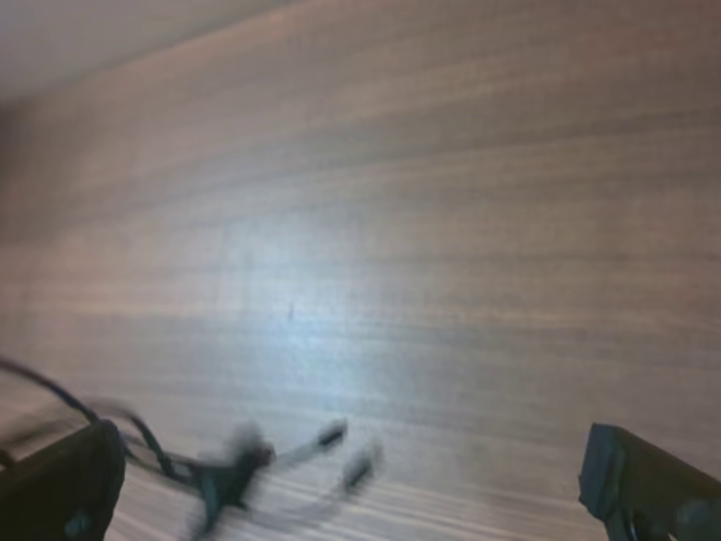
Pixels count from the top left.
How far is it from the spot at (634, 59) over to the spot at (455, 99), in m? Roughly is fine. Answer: 0.14 m
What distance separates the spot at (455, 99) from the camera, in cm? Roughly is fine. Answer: 45 cm
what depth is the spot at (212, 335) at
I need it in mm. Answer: 505 mm
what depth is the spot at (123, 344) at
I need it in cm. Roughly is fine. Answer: 56 cm
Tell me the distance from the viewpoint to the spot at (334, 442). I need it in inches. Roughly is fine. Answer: 16 in
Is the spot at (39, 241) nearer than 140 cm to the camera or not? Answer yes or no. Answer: yes
